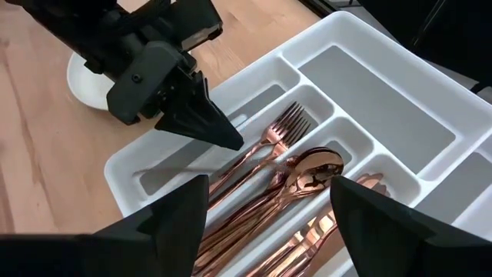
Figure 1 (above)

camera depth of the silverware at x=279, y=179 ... 27.3 centimeters
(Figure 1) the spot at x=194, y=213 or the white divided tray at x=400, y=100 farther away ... the white divided tray at x=400, y=100
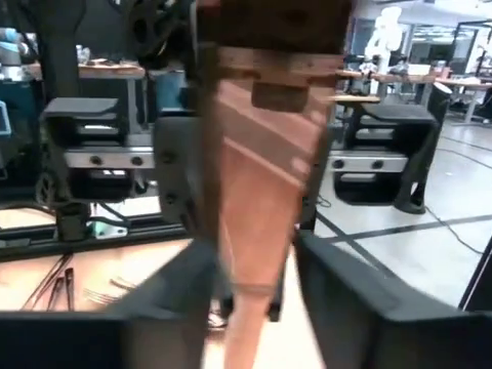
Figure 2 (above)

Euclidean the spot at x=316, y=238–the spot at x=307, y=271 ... 1.2 centimeters
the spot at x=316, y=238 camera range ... 10.2 centimeters
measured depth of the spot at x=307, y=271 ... 9.4 centimeters
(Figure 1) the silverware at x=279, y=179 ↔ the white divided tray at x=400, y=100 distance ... 20.0 centimeters
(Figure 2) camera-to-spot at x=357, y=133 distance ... 17.8 centimeters
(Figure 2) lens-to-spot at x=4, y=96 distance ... 214.9 centimeters
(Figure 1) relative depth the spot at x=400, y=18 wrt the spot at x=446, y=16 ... 20.9 centimeters
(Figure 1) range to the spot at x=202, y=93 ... 20.7 centimeters
